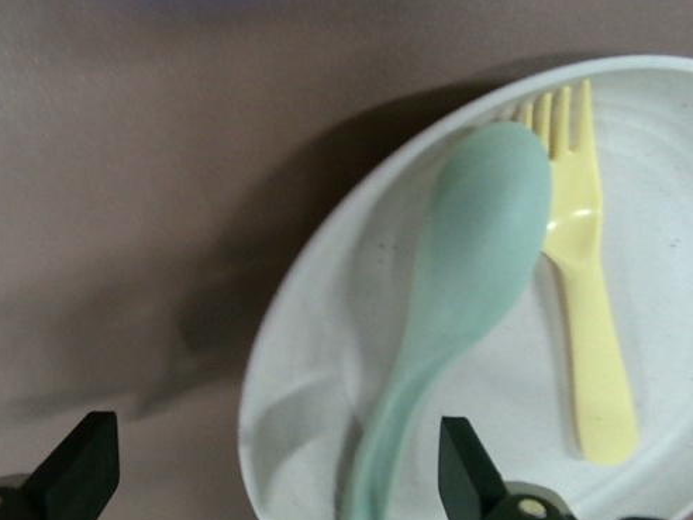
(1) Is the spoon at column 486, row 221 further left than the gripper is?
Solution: no
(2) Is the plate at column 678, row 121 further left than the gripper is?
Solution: no
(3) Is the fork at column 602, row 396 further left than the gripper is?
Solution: no
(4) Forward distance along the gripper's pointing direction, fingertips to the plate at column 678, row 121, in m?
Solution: 0.007 meters
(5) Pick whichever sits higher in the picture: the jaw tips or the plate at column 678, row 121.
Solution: the plate at column 678, row 121
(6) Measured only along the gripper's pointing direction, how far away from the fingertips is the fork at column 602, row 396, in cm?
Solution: 3.8 centimeters
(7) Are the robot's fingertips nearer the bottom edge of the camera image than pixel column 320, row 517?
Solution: no
